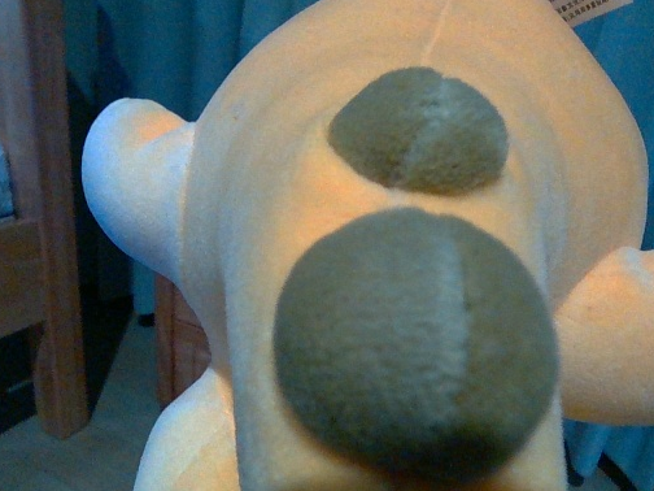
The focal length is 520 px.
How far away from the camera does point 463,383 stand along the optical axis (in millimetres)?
60

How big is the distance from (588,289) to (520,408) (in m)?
0.06

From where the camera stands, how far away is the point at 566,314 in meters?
0.11

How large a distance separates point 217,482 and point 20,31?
774 mm

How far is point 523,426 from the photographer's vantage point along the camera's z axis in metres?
0.06

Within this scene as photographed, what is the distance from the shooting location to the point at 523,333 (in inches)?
2.62

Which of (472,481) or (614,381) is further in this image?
(614,381)

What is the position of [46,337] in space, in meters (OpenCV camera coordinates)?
(-0.465, 0.152, 0.834)

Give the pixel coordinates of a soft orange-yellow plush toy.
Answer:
[252, 213]

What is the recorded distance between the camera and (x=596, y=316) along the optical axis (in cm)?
10.7

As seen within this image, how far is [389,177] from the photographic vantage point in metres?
0.07

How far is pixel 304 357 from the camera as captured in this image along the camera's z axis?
0.07 m

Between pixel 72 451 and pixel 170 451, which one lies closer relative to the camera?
pixel 170 451

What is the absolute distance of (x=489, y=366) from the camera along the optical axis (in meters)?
0.06

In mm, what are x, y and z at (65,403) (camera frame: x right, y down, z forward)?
(-459, 277, 879)

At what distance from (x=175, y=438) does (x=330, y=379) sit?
7.1 centimetres

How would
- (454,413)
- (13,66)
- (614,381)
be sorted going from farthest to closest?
(13,66)
(614,381)
(454,413)

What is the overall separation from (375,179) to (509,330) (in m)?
0.03
